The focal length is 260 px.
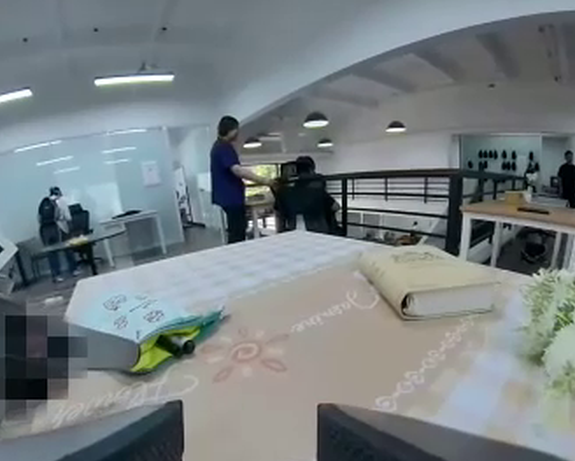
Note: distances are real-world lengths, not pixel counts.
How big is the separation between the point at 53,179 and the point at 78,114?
3.987 ft

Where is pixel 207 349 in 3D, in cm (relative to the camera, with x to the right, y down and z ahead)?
(-9.8, 14.8, 29.7)

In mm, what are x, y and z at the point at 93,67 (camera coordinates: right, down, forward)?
(-3161, -2971, 3588)

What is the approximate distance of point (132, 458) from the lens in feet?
0.18

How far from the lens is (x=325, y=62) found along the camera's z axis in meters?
3.07

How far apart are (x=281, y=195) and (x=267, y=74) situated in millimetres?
2463

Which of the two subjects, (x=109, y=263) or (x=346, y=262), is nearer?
(x=346, y=262)

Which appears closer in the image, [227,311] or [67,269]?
[227,311]

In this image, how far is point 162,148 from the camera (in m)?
4.82

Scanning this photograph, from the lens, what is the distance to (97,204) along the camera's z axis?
4.00m

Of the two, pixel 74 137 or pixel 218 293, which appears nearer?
pixel 218 293

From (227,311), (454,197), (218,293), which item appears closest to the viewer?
(227,311)

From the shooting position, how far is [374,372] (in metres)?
0.24

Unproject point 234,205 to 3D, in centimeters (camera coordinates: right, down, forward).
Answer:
(-51.7, -24.7, 257.5)

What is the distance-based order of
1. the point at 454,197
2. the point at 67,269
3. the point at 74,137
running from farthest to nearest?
the point at 74,137, the point at 67,269, the point at 454,197

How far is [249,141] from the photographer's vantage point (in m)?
5.51

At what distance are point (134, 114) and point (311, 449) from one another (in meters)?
5.56

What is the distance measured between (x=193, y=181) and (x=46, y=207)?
9.335 feet

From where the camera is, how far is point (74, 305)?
42.8 cm

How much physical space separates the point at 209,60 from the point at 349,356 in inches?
227.14

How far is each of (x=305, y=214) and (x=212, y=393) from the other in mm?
2328

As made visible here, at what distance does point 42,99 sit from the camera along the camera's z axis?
3.21 metres

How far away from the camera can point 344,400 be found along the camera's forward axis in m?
0.21
